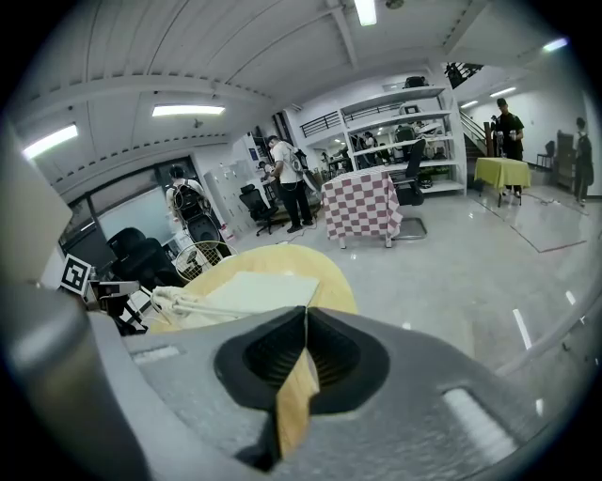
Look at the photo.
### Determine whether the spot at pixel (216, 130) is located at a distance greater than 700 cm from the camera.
no

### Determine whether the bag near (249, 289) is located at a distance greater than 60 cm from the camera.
no

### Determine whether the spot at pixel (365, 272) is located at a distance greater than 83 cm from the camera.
yes

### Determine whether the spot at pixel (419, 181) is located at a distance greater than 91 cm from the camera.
yes

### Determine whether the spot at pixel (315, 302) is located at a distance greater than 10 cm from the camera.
yes

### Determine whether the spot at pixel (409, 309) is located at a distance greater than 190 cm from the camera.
no

